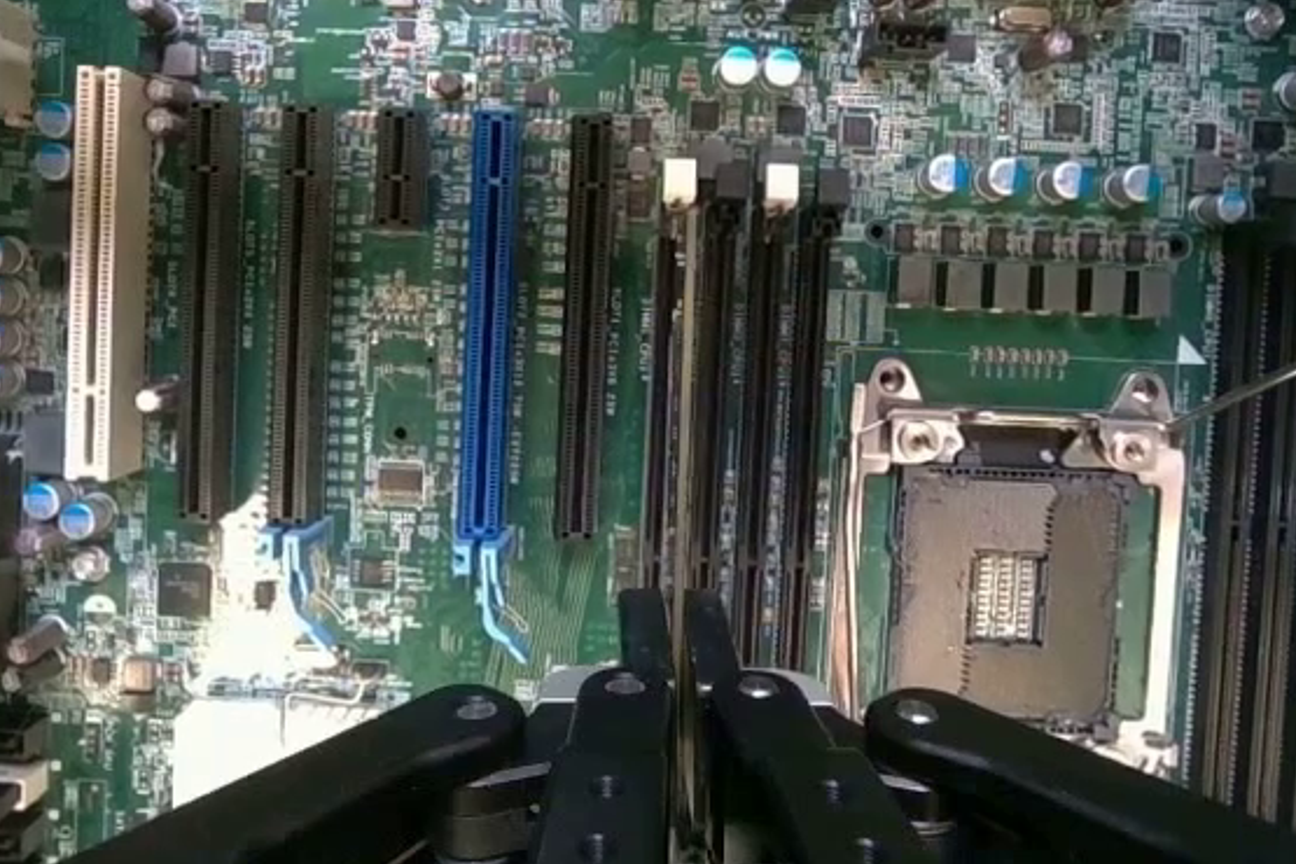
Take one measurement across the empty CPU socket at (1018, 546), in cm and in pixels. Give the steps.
Real span ≈ 7.0 cm
Edge pixels: (864, 540), (1179, 553)
Span in pixels = √((1179 - 864)² + (553 - 540)²) = 315 px
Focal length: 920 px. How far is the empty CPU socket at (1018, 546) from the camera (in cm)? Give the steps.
Depth = focal length × real span / span in pixels = 920 × 7.0 / 315 = 20.4 cm
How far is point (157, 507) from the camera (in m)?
0.205
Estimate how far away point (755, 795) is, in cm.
8.9
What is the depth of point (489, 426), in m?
0.195
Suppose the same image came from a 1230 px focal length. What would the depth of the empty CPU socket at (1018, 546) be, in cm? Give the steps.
Depth = focal length × real span / span in pixels = 1230 × 7.0 / 315 = 27.3 cm
